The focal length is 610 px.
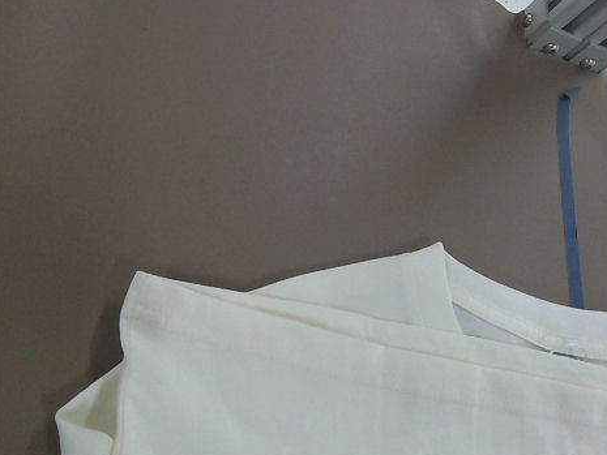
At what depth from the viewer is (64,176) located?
0.276m

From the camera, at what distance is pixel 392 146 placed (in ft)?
1.160

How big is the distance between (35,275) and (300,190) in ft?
0.444

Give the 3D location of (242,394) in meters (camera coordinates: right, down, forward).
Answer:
(-0.027, 0.074, 0.270)

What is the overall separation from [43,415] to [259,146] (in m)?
0.163

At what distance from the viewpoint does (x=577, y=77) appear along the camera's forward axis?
438mm

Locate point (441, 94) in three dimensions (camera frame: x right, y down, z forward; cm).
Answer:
(8.7, -8.4, 38.3)

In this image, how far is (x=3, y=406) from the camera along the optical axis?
9.26 inches

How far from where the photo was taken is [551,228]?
0.377 metres

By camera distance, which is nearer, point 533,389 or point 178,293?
point 178,293

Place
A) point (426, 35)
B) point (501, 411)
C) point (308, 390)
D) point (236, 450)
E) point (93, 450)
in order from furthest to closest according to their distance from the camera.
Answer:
1. point (426, 35)
2. point (501, 411)
3. point (308, 390)
4. point (236, 450)
5. point (93, 450)

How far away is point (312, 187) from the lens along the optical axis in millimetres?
324

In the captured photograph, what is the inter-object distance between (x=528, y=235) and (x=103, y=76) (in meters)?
0.258

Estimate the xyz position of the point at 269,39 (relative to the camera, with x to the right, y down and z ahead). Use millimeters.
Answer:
(-20, -109, 348)

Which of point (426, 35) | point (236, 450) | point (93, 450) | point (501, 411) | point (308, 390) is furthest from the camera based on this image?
point (426, 35)

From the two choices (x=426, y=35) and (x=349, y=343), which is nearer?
(x=349, y=343)

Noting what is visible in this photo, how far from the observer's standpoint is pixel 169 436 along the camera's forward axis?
0.827 feet

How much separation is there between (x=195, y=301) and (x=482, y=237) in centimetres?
17.4

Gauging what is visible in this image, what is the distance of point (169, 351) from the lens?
0.862ft

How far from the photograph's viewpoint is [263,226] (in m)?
0.305

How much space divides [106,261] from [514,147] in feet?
0.859

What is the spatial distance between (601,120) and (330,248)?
244 mm

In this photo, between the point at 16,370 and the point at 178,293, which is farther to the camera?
the point at 178,293
